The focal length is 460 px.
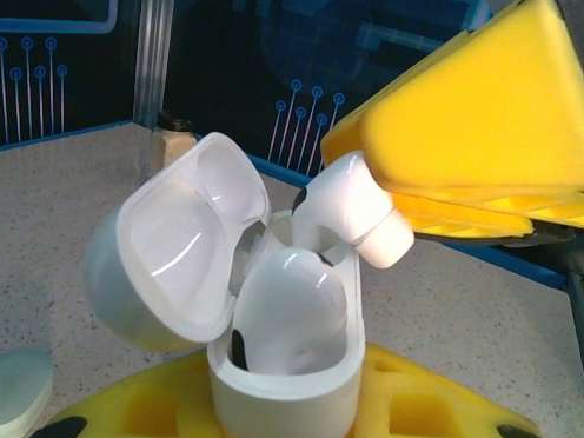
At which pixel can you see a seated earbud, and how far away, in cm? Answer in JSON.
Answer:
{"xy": [290, 306], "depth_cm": 5.9}

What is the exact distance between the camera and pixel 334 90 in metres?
0.691

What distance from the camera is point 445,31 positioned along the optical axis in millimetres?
601

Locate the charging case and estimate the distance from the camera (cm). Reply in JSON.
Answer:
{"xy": [286, 395], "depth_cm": 5.3}

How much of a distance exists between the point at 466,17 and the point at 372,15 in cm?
12.5

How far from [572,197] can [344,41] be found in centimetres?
63.4

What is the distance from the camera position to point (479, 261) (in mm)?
599

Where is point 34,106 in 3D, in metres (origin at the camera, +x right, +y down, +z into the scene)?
(-0.370, -0.162, 0.642)

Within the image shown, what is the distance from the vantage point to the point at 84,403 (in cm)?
6.5

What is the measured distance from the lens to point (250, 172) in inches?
3.94

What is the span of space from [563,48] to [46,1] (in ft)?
2.285

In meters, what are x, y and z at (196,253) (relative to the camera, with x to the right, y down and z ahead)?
(-0.014, 0.005, 0.067)

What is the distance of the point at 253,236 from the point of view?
89mm

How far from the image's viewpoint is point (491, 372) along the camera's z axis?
409mm

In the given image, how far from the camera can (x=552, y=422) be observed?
371 millimetres

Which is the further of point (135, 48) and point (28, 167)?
point (135, 48)

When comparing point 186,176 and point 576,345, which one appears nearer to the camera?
point 186,176

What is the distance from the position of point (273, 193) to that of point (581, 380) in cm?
40.8

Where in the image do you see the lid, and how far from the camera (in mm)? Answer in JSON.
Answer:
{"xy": [184, 241], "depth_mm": 66}

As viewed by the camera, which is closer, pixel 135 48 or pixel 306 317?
pixel 306 317
